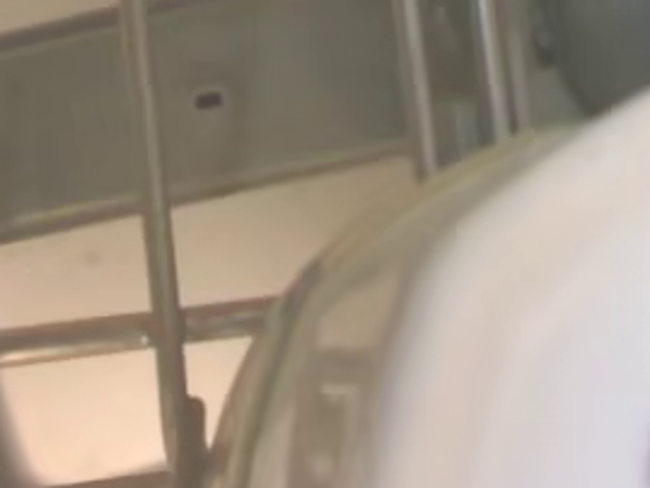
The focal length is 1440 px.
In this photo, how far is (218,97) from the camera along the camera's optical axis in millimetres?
230

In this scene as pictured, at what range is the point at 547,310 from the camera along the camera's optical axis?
3.67 inches

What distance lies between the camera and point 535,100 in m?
0.206

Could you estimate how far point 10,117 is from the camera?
23.0 centimetres

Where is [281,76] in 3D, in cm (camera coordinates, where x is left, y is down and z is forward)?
(0.7, -2.7, 23.0)

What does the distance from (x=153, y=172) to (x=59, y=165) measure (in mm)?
47

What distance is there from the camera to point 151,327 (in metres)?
0.190

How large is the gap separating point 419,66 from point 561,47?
22 mm

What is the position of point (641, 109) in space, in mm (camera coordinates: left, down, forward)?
(-22, -9, 99)

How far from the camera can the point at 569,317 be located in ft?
0.305

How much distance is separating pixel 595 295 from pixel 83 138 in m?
0.151

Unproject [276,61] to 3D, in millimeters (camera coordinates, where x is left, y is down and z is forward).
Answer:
(8, -29, 229)

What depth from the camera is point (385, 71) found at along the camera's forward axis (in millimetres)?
231

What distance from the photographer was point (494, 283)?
0.094 meters

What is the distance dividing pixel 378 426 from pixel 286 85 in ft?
0.463

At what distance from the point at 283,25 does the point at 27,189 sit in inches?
1.90

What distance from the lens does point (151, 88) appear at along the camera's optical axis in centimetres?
19.4
